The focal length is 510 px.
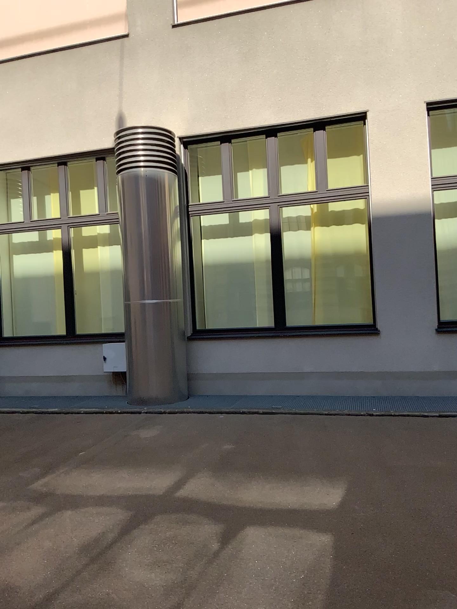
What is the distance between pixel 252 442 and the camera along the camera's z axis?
473 cm

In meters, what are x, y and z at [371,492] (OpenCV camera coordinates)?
(0.97, 1.30, 3.47)

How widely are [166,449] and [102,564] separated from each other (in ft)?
6.30

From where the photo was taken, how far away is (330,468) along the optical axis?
3951mm

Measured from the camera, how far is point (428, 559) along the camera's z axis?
262cm

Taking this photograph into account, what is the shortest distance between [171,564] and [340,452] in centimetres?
208

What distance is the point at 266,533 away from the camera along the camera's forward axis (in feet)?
9.74

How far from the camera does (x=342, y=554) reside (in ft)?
8.85

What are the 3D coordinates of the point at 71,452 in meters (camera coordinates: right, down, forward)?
(-1.47, 1.39, 4.71)

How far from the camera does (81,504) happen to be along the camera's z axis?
3521 mm

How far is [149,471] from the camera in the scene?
4090 mm

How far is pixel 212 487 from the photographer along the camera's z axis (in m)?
3.68

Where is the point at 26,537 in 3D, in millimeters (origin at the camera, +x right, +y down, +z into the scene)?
(-1232, 1425, 3072)

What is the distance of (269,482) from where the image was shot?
3.73 meters
